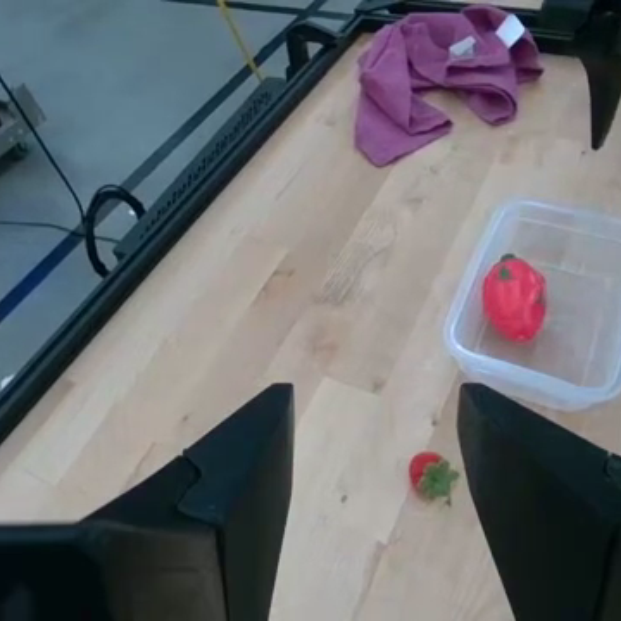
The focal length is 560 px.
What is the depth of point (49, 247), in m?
1.891
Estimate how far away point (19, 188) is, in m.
2.103
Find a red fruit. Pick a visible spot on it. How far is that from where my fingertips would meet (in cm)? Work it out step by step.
Where the fingertips would meet: at (382, 413), depth ≈ 11.0 cm
Red fruit: at (516, 309), depth ≈ 40.2 cm
Ahead = object depth − fingertip depth = 40.2 − 11.0 = 29.2 cm
Right of the fingertips ≈ 12.4 cm
Down from the fingertips ≈ -2.3 cm
Straight-line distance = √(ahead² + right² + down²) = √(29.2² + 12.4² + (-2.3)²) = 31.8 cm
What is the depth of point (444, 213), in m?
0.534
